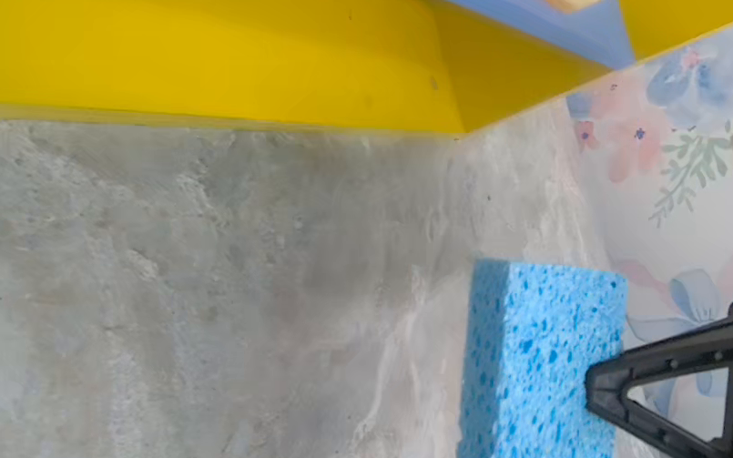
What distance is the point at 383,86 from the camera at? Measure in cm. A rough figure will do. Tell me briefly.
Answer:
40 centimetres from the camera.
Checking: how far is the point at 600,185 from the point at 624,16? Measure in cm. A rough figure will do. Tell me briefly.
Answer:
Around 42 centimetres, point to point.
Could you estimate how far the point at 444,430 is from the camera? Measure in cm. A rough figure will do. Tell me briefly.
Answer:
About 38 centimetres.
